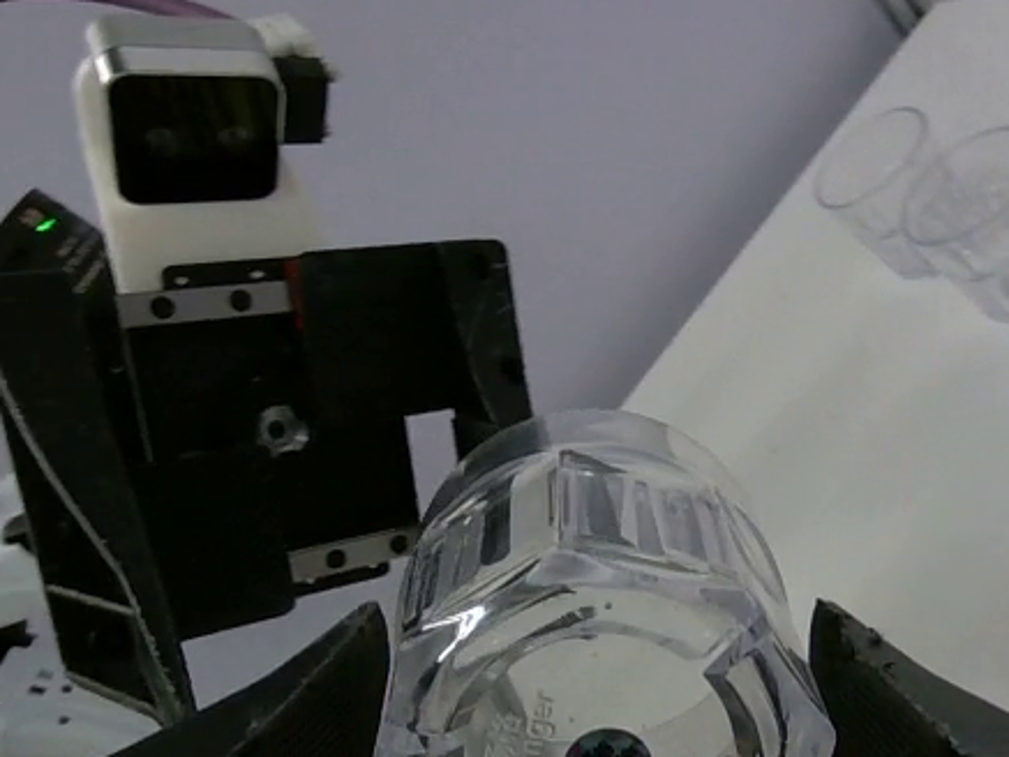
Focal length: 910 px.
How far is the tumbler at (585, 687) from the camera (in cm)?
13.0
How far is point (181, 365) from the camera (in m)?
0.241
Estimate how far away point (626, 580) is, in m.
0.120
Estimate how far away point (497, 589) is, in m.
0.121
